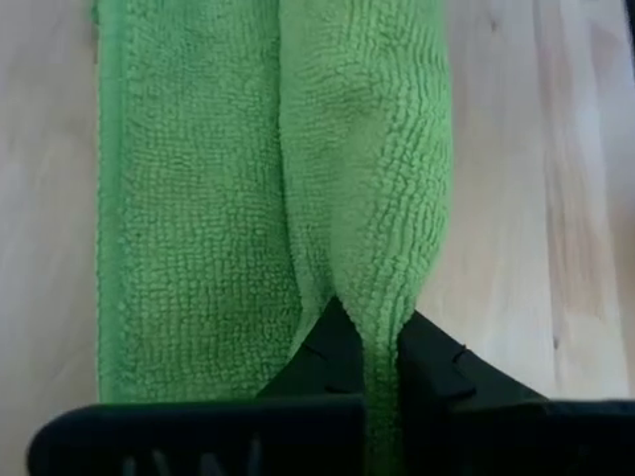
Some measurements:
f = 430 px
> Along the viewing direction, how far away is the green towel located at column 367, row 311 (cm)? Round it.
Approx. 9 cm.
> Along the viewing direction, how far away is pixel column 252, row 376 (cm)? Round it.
Approx. 10 cm.
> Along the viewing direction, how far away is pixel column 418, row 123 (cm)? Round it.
Approx. 10 cm.
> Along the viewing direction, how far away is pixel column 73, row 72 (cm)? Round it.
Approx. 11 cm.
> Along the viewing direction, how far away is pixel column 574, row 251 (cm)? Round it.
Approx. 18 cm.
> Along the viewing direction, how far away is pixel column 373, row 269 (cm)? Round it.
Approx. 9 cm.
